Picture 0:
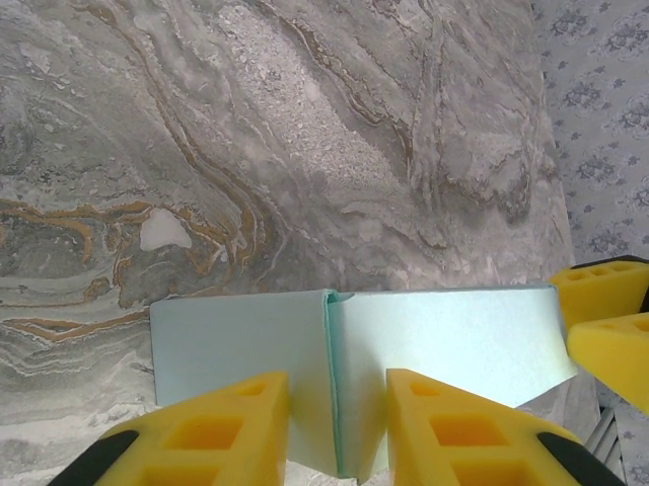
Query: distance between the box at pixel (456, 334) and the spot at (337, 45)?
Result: 21.5 cm.
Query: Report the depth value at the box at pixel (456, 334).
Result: 11.9 cm.
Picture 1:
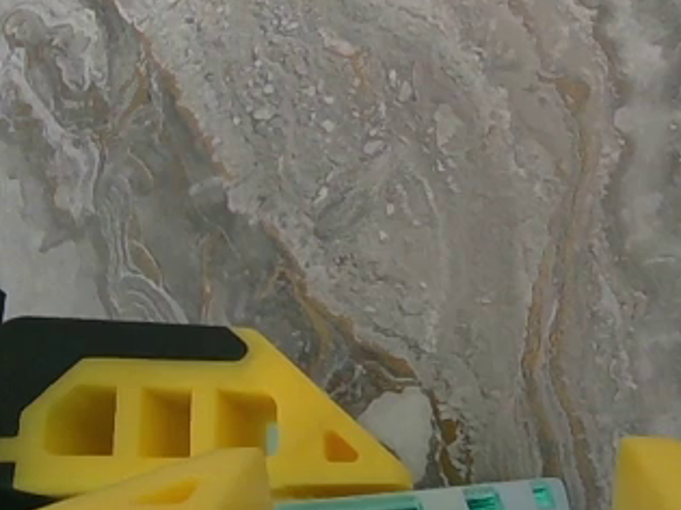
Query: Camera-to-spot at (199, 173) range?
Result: 25.2 cm.
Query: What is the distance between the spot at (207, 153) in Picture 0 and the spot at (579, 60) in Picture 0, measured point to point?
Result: 65.9 cm.
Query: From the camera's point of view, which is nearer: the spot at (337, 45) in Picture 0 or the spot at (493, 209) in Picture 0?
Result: The spot at (337, 45) in Picture 0.
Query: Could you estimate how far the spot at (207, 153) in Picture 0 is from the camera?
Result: 18.5 cm.
